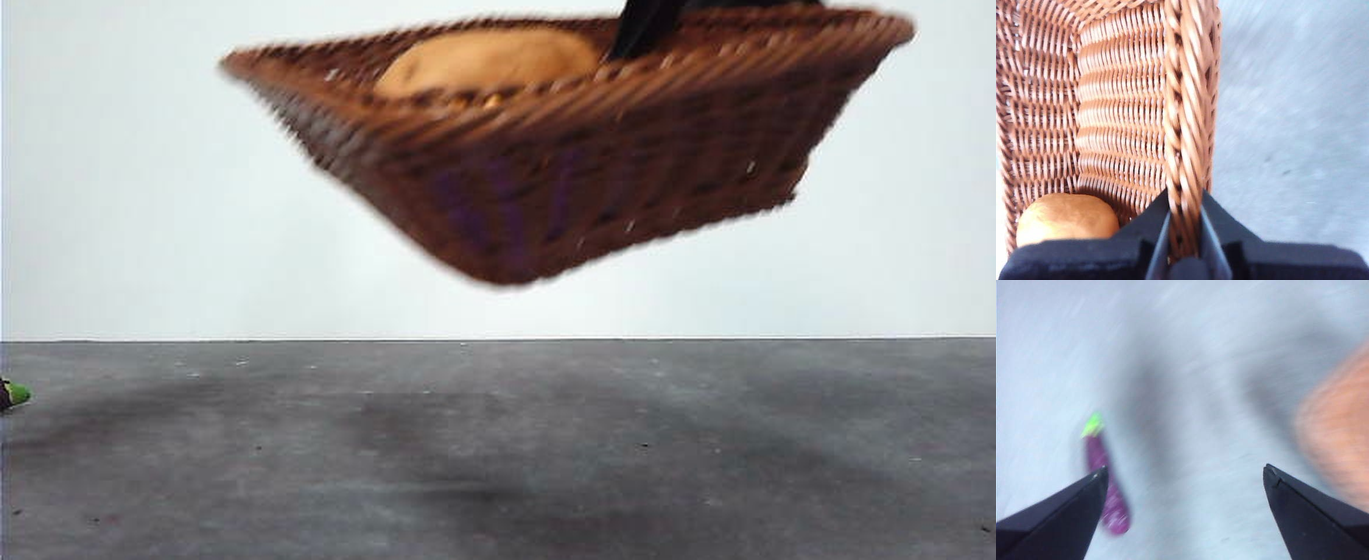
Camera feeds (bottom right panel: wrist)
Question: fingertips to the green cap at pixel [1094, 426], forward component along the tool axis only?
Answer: 27.0 cm

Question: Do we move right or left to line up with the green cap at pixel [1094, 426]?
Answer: Left

